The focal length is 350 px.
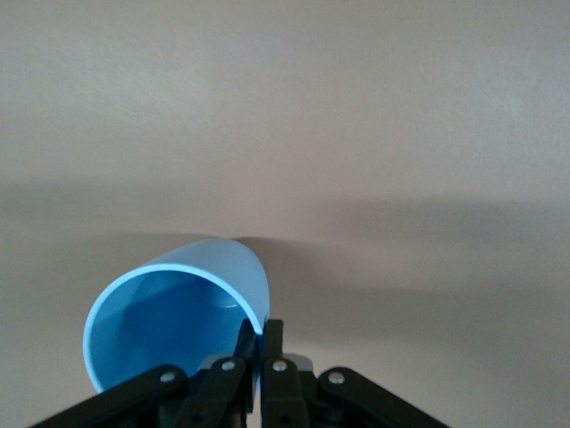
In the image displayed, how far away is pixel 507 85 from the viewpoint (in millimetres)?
222

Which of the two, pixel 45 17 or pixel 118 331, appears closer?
pixel 118 331

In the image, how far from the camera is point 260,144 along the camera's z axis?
0.24m

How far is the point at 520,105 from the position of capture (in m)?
0.22

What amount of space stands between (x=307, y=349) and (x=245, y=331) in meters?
0.14

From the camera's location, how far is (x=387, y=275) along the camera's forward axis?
25.3cm

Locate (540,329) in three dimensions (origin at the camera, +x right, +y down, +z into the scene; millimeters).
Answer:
(190, 86, 256)

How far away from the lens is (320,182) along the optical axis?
0.24 m

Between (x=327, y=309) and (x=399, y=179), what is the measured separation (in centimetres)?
11.0

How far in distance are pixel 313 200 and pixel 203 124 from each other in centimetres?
9.3

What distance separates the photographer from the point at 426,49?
0.22 meters

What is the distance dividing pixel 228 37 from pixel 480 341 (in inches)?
11.22

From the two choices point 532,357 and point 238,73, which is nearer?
point 238,73

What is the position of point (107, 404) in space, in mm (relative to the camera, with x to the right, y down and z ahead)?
(-51, 53, 97)

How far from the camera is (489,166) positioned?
233mm

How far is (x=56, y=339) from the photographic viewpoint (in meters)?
0.28

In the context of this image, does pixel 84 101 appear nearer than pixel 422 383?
Yes

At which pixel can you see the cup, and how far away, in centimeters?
[174,321], 20.1 centimeters
